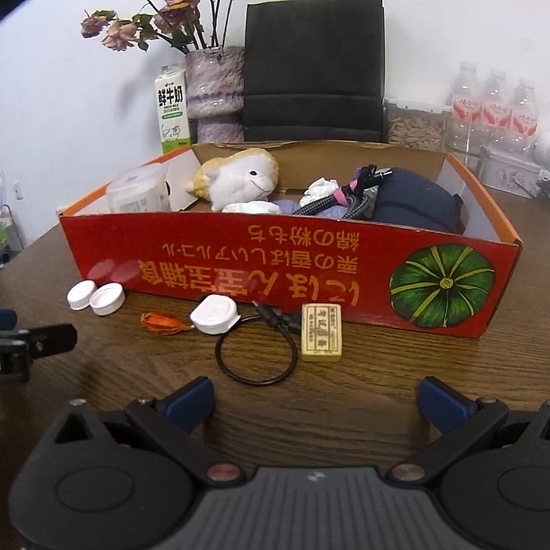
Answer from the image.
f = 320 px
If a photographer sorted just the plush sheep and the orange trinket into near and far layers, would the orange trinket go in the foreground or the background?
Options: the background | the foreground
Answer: the foreground
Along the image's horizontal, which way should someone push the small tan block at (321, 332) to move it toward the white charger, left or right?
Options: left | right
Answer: left
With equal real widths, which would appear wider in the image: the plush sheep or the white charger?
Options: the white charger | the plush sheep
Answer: the white charger
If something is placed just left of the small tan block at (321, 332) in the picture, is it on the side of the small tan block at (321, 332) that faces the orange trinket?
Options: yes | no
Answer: yes
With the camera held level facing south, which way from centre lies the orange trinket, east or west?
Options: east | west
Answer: east
